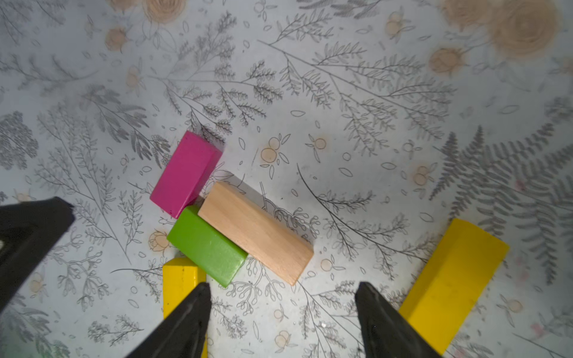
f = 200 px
Prompt: Compare the short magenta painted block @ (186,175) with the long plain tan wooden block @ (255,232) and say which is bigger. Use a full sentence.
Response: Between the short magenta painted block @ (186,175) and the long plain tan wooden block @ (255,232), the physically larger object is the long plain tan wooden block.

Prompt: how wide would u say the long plain tan wooden block @ (255,232) is
Use a full sentence.
Response: A grasp on the long plain tan wooden block @ (255,232) requires a jaw opening of about 3.2 cm.

Prompt: depth from camera for the short magenta painted block @ (186,175)
Use a full sentence.
Response: The estimated depth of the short magenta painted block @ (186,175) from the camera is 15.8 cm.

